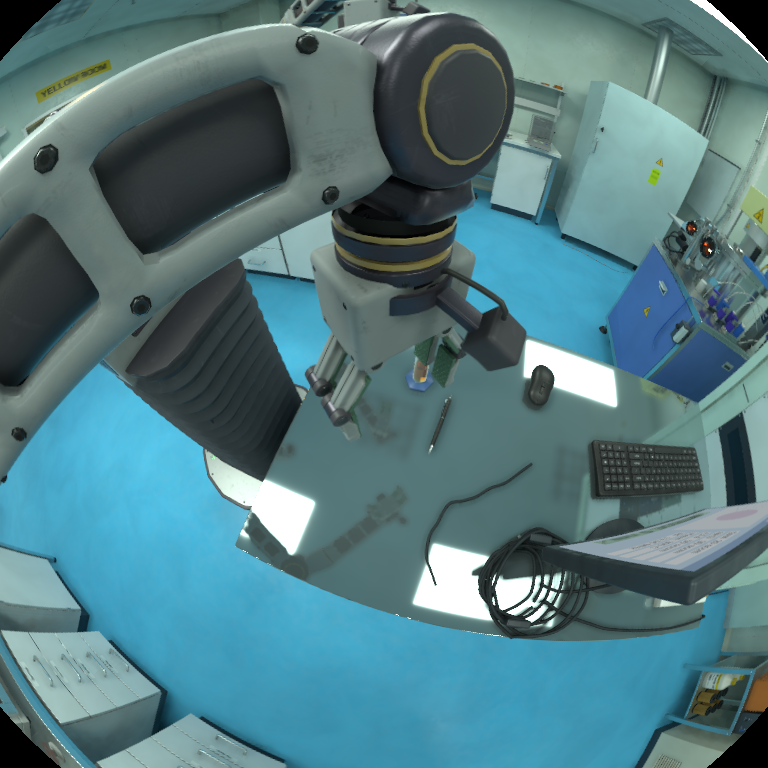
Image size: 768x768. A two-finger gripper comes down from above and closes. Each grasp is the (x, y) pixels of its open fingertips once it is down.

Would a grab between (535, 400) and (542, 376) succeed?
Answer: No

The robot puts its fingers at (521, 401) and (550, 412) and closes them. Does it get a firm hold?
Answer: No

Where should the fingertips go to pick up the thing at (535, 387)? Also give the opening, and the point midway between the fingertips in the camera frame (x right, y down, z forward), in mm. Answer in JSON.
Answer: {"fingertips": [[525, 382], [553, 393]], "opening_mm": 77, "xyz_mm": [367, 9, 649]}

